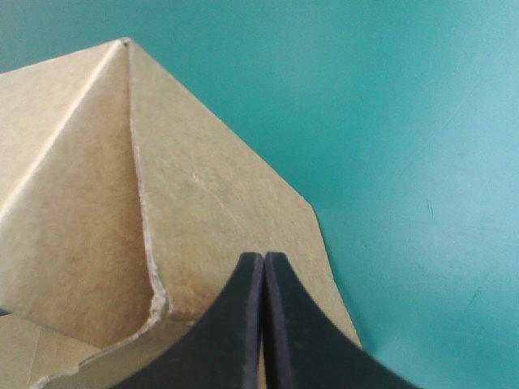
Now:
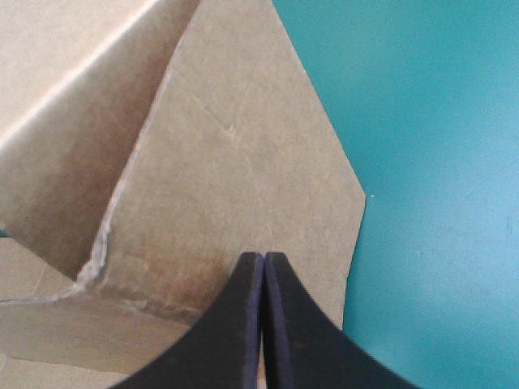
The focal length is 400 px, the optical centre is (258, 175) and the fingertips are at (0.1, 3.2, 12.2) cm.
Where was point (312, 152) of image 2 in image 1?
[257, 180]
